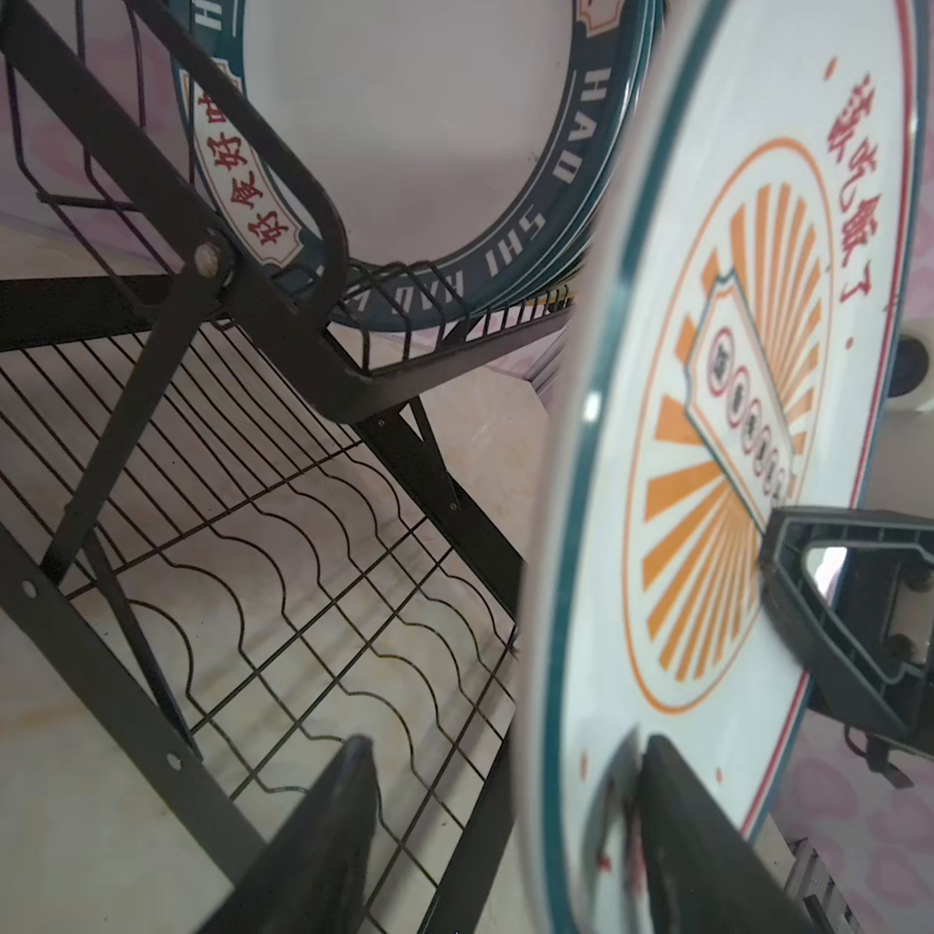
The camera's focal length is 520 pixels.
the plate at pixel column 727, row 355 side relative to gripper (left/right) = Right
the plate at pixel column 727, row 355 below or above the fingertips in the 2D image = Above
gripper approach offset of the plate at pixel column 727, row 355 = 3.1 cm
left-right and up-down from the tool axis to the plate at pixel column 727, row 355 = Right: 4.2 cm, up: 6.2 cm
